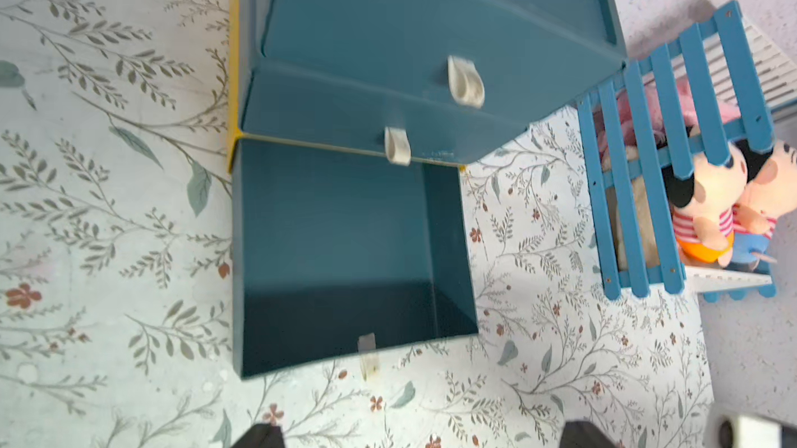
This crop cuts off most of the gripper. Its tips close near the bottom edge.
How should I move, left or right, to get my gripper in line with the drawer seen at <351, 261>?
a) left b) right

a) left

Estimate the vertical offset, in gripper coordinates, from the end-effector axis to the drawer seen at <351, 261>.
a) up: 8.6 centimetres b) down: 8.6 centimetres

b) down: 8.6 centimetres

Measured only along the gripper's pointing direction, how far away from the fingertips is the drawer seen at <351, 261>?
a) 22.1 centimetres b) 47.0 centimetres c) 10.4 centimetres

a) 22.1 centimetres

